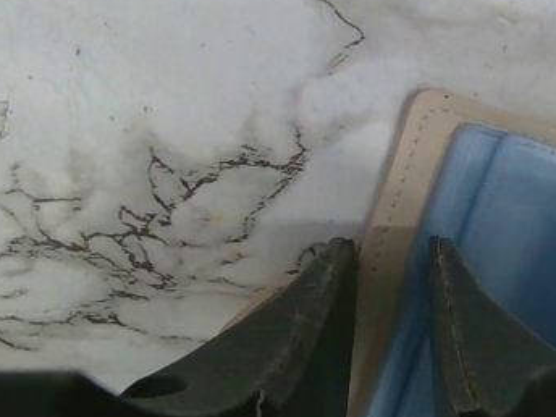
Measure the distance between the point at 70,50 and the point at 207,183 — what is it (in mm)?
35

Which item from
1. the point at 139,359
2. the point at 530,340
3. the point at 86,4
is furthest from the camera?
the point at 139,359

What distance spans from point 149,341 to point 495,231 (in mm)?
78

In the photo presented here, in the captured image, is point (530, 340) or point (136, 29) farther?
point (136, 29)

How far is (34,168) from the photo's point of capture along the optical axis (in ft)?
0.473

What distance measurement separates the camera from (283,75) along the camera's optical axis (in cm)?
14.1

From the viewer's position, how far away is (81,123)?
14.2cm

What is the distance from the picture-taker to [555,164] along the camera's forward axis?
14.7 centimetres

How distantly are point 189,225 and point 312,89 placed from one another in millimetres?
37

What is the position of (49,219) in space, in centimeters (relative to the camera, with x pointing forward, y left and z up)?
(14.8, 4.3, -0.2)

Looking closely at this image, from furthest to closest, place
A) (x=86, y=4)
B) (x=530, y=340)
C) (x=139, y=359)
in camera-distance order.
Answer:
(x=139, y=359) > (x=86, y=4) > (x=530, y=340)

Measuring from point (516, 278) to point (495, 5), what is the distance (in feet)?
0.202

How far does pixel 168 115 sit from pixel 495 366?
3.42 inches

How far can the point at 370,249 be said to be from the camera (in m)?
0.154

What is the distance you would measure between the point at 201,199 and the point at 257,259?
1.8 centimetres

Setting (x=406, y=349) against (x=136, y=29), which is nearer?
(x=136, y=29)

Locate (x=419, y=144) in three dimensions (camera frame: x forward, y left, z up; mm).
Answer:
(147, -30, 14)

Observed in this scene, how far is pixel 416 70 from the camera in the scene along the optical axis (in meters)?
0.142

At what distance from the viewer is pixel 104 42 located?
13.7 centimetres

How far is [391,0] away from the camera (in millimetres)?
137

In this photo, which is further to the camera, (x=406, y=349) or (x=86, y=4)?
(x=406, y=349)

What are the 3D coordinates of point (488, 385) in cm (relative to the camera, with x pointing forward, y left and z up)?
(7.1, -2.2, -1.8)

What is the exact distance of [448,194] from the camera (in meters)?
0.149
